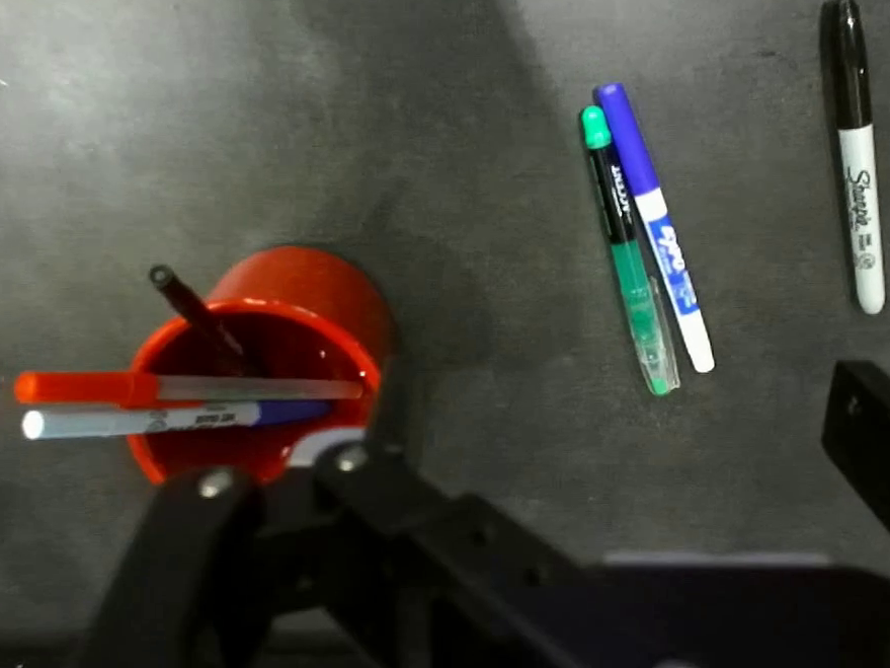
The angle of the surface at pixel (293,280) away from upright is 3°.
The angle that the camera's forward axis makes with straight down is 23°.
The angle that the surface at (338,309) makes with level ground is 88°.
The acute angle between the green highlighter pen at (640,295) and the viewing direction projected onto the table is 20°.
